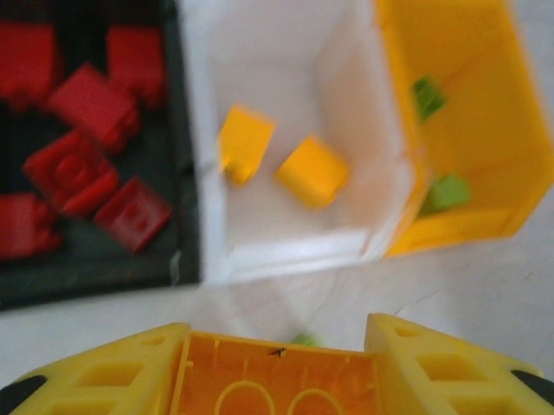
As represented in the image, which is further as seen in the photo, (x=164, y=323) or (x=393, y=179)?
(x=164, y=323)

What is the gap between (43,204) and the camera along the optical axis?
0.621ft

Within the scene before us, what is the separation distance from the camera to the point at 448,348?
0.230 ft

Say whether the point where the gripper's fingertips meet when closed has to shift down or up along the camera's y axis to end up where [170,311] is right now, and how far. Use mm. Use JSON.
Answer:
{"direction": "down", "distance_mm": 32}

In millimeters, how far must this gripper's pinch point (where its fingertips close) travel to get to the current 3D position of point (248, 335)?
147

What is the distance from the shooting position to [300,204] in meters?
0.258

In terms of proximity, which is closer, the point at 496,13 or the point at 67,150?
the point at 67,150

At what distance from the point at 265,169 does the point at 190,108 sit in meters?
0.096

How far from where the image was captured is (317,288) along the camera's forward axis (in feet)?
0.820

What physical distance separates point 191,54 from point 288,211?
4.96 inches

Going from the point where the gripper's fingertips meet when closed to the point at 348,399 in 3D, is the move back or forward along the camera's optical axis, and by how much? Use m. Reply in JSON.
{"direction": "back", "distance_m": 0.021}

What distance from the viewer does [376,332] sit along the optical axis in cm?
7.9

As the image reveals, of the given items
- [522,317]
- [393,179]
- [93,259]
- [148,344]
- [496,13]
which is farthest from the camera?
[522,317]

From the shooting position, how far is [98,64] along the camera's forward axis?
0.776 ft

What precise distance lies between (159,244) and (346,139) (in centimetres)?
14.8

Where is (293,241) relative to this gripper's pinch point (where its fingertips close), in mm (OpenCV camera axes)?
(12, -15, 112)

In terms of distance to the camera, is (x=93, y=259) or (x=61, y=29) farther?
(x=61, y=29)

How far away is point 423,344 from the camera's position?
7.3 centimetres

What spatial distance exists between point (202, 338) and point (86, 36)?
22.6cm

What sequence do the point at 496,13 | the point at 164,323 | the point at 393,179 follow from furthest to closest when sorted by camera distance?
the point at 496,13, the point at 164,323, the point at 393,179

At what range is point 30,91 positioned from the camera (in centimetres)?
20.0

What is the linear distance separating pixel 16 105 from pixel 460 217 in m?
0.301

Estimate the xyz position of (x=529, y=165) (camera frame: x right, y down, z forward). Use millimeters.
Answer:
(185, -31, 241)

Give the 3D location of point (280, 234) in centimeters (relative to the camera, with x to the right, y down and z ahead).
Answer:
(0.6, 1.9, 24.9)

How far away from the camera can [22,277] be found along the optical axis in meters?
0.168

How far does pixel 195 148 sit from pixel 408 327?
12.6 cm

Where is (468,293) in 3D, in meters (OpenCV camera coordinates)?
(0.165, 0.071, 0.282)
